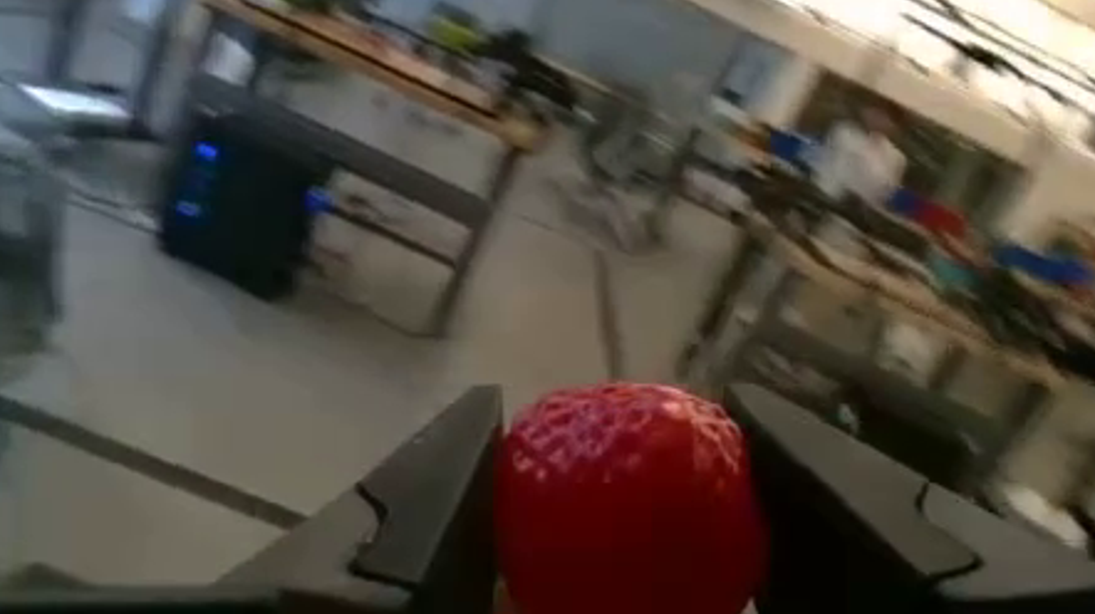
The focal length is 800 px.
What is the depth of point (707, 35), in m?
4.486
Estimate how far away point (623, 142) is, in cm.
476.3
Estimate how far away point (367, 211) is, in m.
3.447
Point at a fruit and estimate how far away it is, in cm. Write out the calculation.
Pixel: (628, 523)
Edges: (496, 557), (754, 498)
Apparent size = sqrt((754 - 496)^2 + (557 - 498)^2) = 265 px
True size: about 2.9 cm
Distance = focal length * true size / apparent size = 800 * 2.9 / 265 = 8.8 cm
